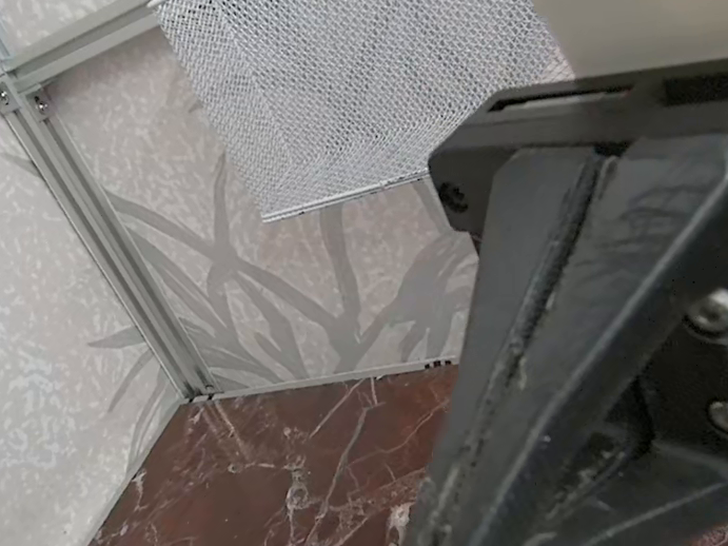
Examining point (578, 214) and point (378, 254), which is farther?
point (378, 254)

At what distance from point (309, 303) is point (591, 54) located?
0.66 meters

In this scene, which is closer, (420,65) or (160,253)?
(420,65)

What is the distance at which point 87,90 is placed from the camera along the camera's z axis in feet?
2.38

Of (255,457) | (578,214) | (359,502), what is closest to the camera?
(578,214)

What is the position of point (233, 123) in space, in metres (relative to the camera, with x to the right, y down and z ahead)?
(-0.107, -0.111, 0.595)

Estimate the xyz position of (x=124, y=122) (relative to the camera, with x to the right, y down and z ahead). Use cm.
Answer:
(-24.2, -13.8, 73.4)

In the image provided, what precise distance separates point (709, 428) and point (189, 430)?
70.4 centimetres

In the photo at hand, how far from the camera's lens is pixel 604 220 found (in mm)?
112

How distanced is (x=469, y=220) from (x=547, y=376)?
62 mm

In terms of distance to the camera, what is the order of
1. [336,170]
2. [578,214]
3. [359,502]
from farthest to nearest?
[336,170] → [359,502] → [578,214]

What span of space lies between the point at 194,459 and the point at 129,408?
5.20 inches

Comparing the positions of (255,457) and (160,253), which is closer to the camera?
(255,457)

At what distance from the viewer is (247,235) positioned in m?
0.77

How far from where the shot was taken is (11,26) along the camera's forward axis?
0.71m

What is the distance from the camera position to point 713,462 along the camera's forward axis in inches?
4.85

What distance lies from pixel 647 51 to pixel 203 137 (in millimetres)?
628

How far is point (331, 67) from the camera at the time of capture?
2.094 feet

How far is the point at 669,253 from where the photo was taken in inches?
4.01

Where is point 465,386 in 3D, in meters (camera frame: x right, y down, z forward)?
(0.016, 0.018, 0.113)

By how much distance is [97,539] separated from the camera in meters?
0.67

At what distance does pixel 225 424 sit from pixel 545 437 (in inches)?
26.87

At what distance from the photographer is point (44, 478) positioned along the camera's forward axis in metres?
0.69
